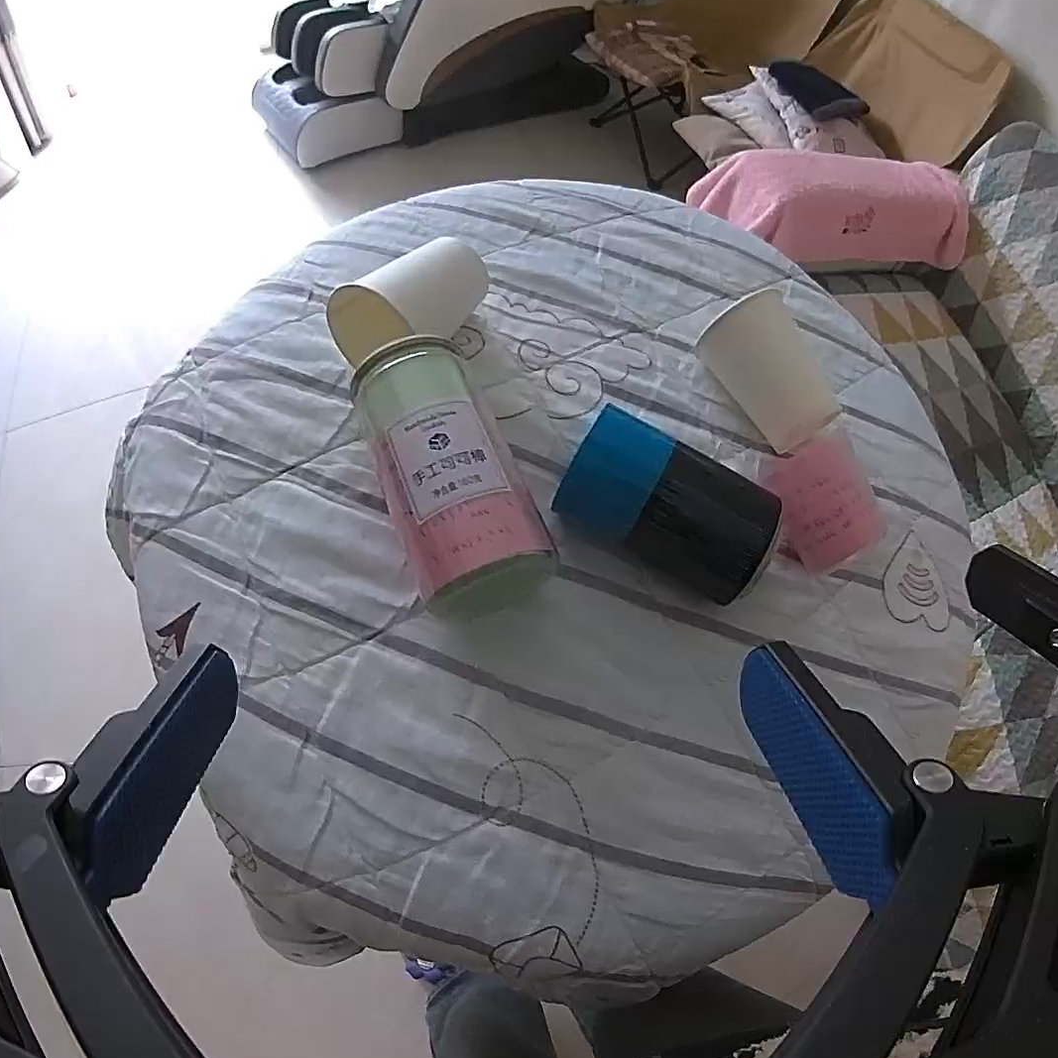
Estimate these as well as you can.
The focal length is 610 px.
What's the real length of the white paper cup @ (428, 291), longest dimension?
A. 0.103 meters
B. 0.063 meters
A

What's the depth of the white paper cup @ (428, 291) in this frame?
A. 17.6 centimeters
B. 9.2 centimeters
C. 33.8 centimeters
C

